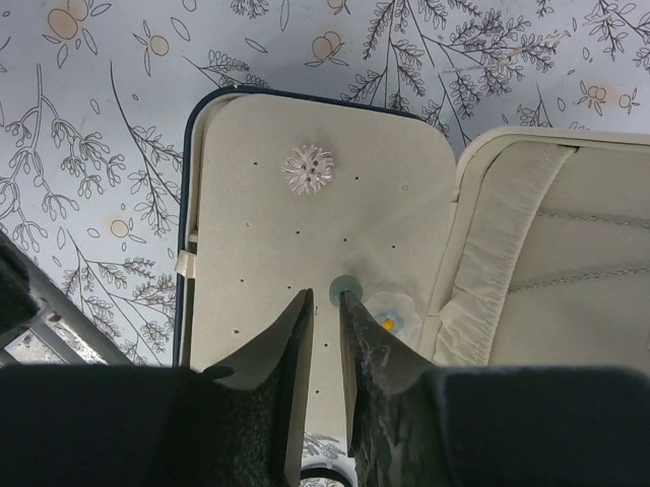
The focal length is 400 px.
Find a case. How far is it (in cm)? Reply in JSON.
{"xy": [515, 246], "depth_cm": 14.6}
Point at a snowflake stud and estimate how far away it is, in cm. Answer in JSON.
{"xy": [308, 171], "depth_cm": 15.8}
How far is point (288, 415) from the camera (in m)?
0.070
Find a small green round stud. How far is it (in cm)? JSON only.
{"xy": [343, 283], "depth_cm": 16.6}
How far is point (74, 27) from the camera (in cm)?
17.4
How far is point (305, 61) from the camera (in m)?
0.179
